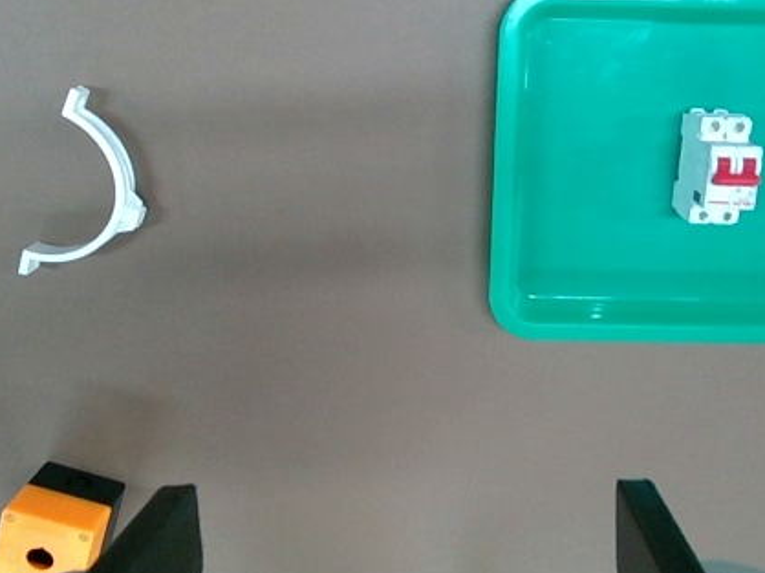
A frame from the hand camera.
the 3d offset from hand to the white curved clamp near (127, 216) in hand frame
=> left by 23.1 centimeters, up by 3.2 centimeters and forward by 37.4 centimeters
